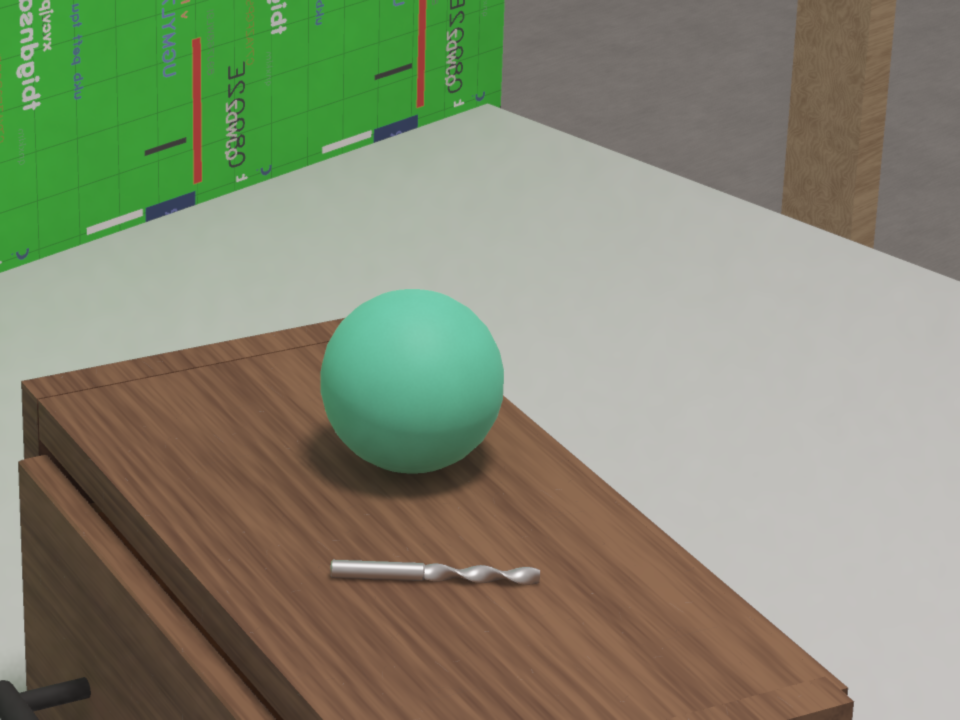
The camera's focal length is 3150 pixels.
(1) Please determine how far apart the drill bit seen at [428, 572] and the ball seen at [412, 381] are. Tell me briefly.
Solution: Somewhere around 7.3cm.
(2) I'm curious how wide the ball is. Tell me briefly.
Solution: I'd estimate 6.6cm.
